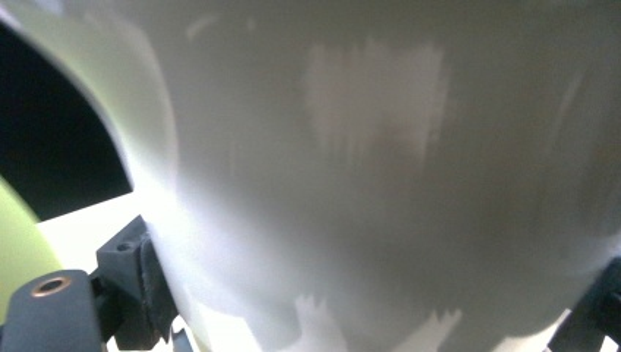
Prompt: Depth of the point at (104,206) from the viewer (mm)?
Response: 457 millimeters

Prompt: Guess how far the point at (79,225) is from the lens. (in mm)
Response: 419 millimeters

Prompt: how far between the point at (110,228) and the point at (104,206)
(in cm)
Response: 6 centimeters

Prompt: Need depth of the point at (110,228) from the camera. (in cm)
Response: 42 centimeters

